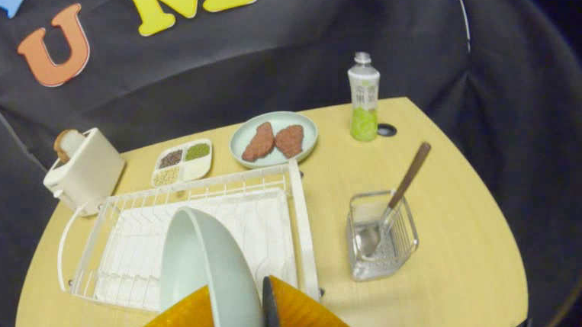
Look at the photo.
Depth of the point at <406, 325> from the viewer? Answer in inches. Roughly is fine.
=> About 9 inches from the camera.
Please tell me the depth of the point at <430, 259> as seen from the camera. Answer in inches. Roughly is fine.
=> 12 inches from the camera.
What distance is the point at <210, 22> from the camera at? Answer in inches. Roughly is fine.
=> Somewhere near 21 inches.
What's the as-the-crow-flies distance from the point at <216, 72> to the point at <361, 152>? Answer in inches. Roughly is fine.
=> That's roughly 18 inches.
Q: distance between the point at <51, 195> and the point at <430, 259>? Answer in inches. Roughly is fine.
=> Roughly 48 inches.
